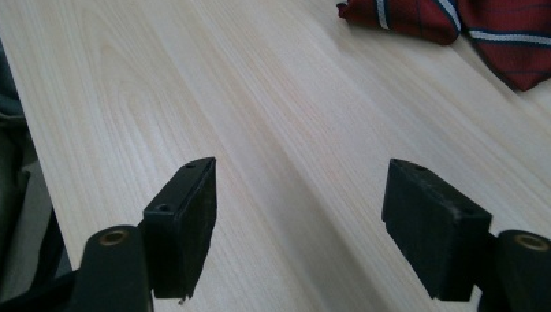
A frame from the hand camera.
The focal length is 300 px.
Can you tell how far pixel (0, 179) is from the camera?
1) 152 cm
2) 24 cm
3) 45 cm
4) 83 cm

2)

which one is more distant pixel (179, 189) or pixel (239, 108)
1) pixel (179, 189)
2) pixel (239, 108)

2)

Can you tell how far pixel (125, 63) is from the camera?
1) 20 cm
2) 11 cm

1)

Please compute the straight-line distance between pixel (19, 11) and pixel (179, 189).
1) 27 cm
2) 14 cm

1)

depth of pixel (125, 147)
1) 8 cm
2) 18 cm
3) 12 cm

2)

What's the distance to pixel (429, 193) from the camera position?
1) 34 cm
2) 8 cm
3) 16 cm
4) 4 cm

2)

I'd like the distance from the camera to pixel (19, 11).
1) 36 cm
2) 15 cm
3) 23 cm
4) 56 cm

3)

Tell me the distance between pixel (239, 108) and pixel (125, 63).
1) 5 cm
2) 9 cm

2)

